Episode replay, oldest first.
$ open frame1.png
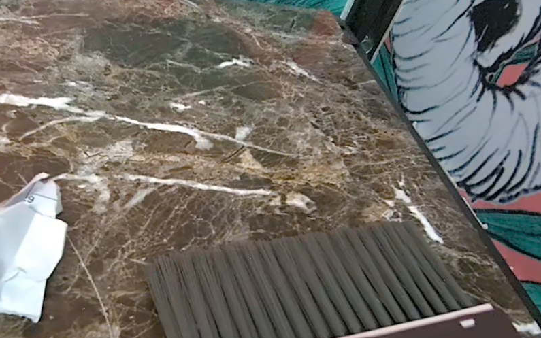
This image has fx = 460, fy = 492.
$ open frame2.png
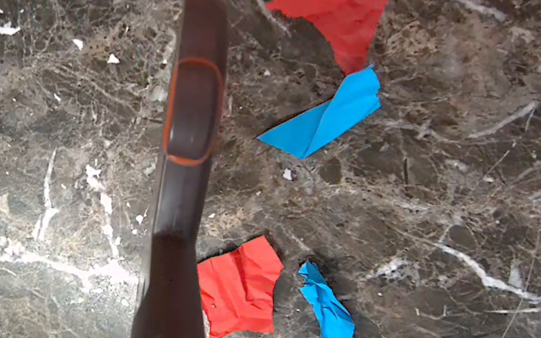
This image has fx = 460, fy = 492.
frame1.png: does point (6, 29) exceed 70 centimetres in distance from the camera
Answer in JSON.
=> {"answer": false}
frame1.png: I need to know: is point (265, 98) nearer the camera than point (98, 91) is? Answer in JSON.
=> {"answer": false}
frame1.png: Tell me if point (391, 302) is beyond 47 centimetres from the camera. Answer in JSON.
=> {"answer": false}
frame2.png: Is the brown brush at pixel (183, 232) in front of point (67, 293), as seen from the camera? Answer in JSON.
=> {"answer": true}
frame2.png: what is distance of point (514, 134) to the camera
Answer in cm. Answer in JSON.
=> {"answer_cm": 35.0}
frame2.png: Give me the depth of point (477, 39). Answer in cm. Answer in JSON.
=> {"answer_cm": 34.4}
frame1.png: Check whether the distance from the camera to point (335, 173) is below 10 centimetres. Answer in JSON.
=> {"answer": false}
